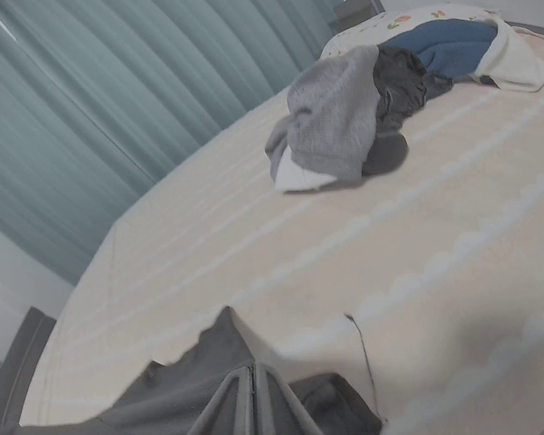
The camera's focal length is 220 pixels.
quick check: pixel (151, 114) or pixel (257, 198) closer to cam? Pixel (257, 198) is nearer the lens.
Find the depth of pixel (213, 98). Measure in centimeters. Maybe 125.2 centimetres.
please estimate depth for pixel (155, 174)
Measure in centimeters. The camera is 140.8 centimetres from pixel (155, 174).
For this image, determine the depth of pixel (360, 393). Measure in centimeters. The camera is 10.7 centimetres from pixel (360, 393).
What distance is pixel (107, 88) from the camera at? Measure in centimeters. I'd estimate 105.8 centimetres.
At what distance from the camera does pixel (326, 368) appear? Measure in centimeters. Approximately 12.8 centimetres.
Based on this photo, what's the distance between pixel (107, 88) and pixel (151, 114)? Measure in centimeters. About 33.8 centimetres, straight-line.
